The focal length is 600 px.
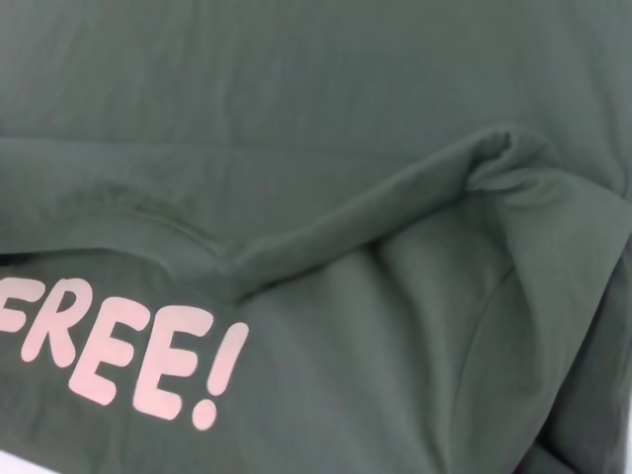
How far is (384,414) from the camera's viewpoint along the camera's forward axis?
238 millimetres

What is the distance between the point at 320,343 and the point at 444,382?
57 millimetres

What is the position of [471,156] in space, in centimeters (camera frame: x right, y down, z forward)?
(6.6, -3.6, 26.4)

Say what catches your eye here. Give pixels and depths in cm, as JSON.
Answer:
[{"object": "shirt", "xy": [346, 118], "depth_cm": 30.5}]

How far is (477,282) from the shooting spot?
0.809 ft

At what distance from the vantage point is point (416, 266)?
0.26 metres

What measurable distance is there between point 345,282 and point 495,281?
6.4cm

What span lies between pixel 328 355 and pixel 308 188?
8.7 centimetres

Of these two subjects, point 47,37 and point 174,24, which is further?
point 47,37

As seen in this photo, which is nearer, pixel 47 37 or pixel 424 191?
pixel 424 191

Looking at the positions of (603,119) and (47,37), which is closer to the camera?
(603,119)

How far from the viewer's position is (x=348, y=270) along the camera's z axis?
0.27 metres

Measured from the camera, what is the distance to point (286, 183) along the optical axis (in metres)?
0.31

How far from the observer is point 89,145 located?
0.38 m

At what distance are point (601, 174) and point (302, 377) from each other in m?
0.15

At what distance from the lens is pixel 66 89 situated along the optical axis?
1.363ft

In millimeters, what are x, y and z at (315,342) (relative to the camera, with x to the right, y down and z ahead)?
(-3, 46, 263)

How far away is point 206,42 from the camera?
370mm
